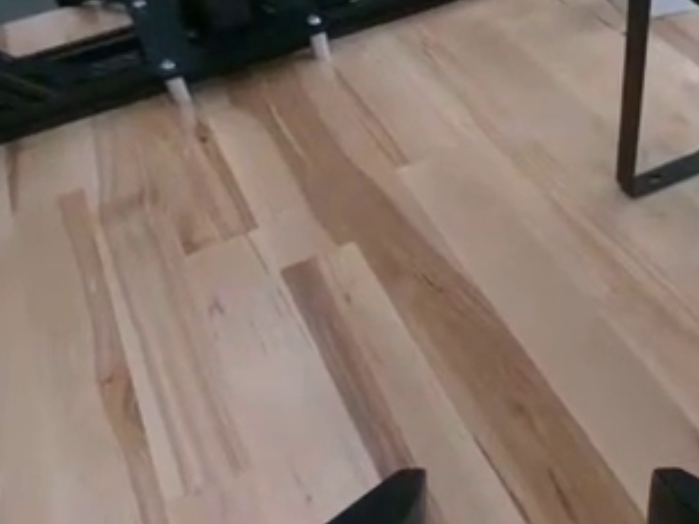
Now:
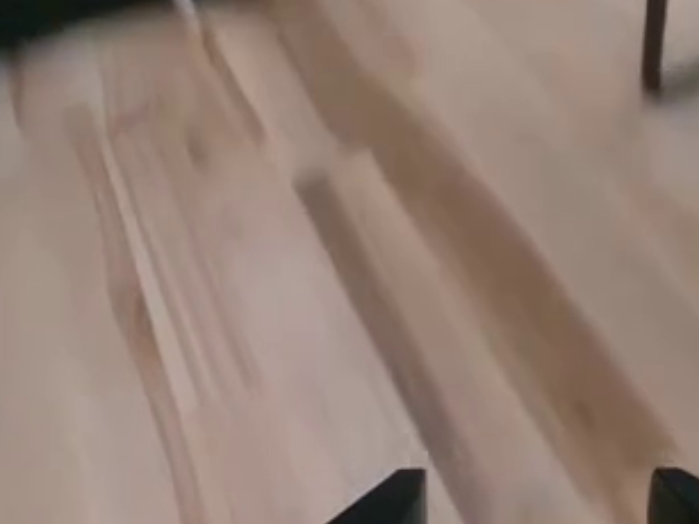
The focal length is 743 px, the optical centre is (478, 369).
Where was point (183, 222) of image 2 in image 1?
[173, 307]
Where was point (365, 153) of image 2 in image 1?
[351, 240]
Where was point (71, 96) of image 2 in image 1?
[67, 185]
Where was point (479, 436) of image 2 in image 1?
[460, 523]
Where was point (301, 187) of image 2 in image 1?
[289, 275]
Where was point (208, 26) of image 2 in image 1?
[203, 118]
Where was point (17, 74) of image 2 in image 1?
[13, 164]
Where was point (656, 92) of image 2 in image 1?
[630, 187]
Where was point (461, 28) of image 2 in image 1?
[444, 123]
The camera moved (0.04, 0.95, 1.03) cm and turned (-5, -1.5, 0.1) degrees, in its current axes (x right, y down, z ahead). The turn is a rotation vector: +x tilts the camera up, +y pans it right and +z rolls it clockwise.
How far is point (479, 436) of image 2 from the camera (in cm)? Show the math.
Match in image 1: (460, 523)
Lens distortion: small
Corrected for the turn = (460, 523) rotated by (5, 1.5, -0.1) degrees = (480, 456)
Shift in y = 456 - 436 = 20 px
Pixels from centre = 456 - 369 = 87 px
Depth = (focal length · move down - pixels from centre · move ahead) / shift = (743 · 0.95 - 87 · 1.03) / 20 = (705.85 - 89.61) / 20 = 616.24 / 20 = 30.8 cm
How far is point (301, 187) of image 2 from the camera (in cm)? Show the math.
Match in image 1: (289, 275)
Lens distortion: small
Corrected for the turn = (289, 275) rotated by (5, 1.5, -0.1) degrees = (307, 209)
Shift in y = 209 - 187 = 22 px
Pixels from centre = 209 - 369 = -160 px
Depth = (focal length · move down - pixels from centre · move ahead) / shift = (743 · 0.95 - (-160) · 1.03) / 22 = (705.85 - (-164.8)) / 22 = 870.65 / 22 = 39.6 cm
